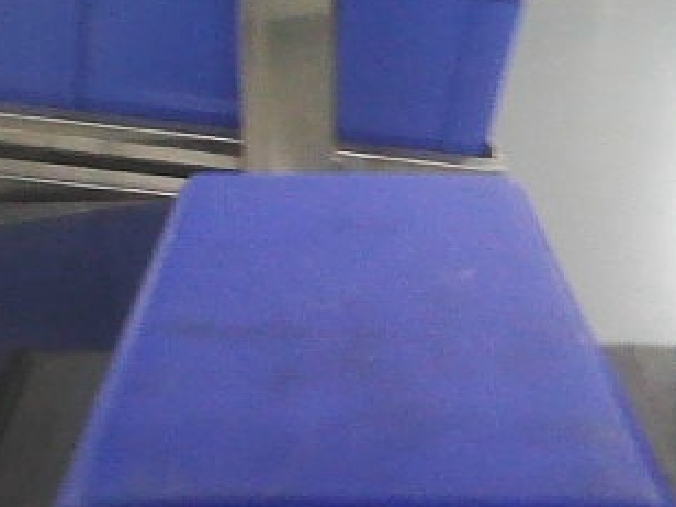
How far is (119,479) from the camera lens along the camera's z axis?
2.91 inches

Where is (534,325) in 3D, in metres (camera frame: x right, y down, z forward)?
(0.016, 0.006, 0.090)

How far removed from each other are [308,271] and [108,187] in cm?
69.5

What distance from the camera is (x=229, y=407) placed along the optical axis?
8.1 cm

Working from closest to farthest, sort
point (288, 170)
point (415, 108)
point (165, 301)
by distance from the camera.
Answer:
point (165, 301) → point (288, 170) → point (415, 108)

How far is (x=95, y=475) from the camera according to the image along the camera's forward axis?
0.245ft

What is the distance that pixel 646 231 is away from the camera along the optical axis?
2415 millimetres

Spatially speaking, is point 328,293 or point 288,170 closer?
point 328,293

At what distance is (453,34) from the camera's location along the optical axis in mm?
775

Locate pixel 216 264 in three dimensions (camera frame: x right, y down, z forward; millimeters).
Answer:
(-11, 1, 101)

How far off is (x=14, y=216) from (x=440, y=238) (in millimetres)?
670

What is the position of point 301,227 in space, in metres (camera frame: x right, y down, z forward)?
(-0.004, -0.003, 0.107)

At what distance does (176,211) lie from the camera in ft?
0.368

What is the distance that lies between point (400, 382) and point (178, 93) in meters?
0.736

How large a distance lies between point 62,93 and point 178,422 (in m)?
0.755

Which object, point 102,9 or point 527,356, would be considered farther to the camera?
point 102,9

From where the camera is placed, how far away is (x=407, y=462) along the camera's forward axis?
7.6 cm

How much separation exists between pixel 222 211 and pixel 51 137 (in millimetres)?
707

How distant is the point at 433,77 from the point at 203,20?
174 mm

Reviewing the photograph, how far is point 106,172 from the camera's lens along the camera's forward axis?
0.787m

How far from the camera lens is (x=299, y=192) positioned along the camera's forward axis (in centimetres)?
11.5

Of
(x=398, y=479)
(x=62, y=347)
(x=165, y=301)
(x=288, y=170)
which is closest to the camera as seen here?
(x=398, y=479)

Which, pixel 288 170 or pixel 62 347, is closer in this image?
pixel 62 347
